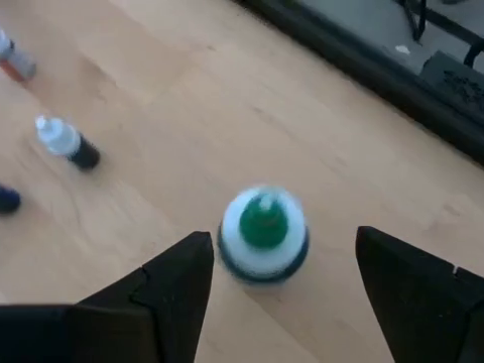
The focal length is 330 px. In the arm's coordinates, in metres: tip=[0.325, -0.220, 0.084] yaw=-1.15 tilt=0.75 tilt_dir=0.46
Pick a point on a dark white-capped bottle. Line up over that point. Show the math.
Dark white-capped bottle: at (62, 137)
Going straight down, the gripper lands at: (278, 273)
Gap right in the image ≈ -0.124 m
Gap up in the image ≈ 0.071 m
Image right, in the arm's axes = (cos(yaw), sin(yaw)) = (cos(-1.15), sin(-1.15)) = (0.408, -0.913)
Image up, in the arm's axes = (-sin(yaw), cos(yaw)) = (0.913, 0.408)
Move = gap right × image right + gap up × image up = -0.124 × (0.408, -0.913) + 0.071 × (0.913, 0.408) = (0.014, 0.142) m
Target = tip + move = (0.325, -0.220) + (0.014, 0.142) = (0.339, -0.078) m
Distance to move = √(0.014² + 0.142²) = 0.143 m
Lined up before moving (within 0.02 m)? 0.143 ≥ 0.02, so no
